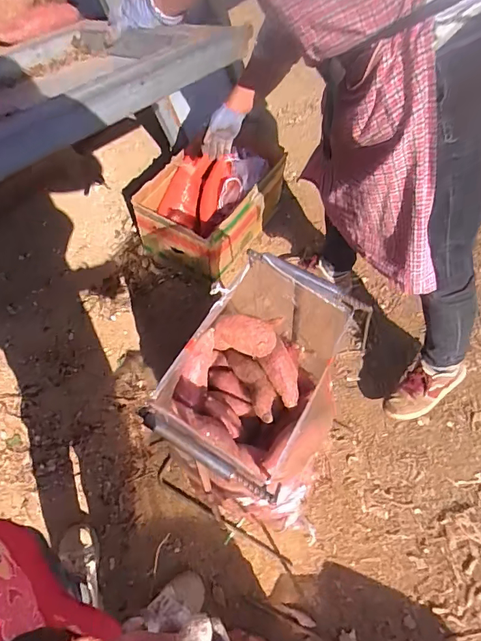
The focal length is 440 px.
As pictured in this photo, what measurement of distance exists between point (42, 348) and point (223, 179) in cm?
75.5

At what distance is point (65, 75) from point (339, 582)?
1.18 m

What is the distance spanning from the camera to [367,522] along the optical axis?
3.561 feet

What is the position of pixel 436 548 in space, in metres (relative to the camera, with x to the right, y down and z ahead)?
(0.467, 0.543, 1.054)

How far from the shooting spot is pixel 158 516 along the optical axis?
3.661ft

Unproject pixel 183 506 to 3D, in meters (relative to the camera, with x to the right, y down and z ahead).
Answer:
(-0.144, 0.470, 1.119)

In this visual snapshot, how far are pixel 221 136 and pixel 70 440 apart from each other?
2.968ft

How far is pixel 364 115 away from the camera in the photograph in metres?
0.72

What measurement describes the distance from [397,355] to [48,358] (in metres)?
1.03

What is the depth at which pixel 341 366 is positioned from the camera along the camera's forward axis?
1.30 metres

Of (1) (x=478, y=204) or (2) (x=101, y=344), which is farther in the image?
(2) (x=101, y=344)

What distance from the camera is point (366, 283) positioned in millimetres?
1440

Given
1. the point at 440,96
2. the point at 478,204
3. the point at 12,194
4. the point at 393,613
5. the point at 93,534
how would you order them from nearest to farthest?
the point at 440,96 < the point at 478,204 < the point at 393,613 < the point at 93,534 < the point at 12,194

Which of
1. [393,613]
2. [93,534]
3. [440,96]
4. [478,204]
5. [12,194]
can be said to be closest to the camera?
[440,96]

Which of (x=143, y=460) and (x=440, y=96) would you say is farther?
(x=143, y=460)

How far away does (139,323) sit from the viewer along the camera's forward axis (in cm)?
138.5

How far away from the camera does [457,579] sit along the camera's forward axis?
1.02m

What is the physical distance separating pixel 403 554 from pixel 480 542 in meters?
0.19

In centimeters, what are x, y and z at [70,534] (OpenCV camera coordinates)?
(-41.4, 52.2, 107.9)

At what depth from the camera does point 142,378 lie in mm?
1279

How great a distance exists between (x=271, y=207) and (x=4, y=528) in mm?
1243

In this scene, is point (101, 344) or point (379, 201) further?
point (101, 344)

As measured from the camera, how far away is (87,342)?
133.8 centimetres
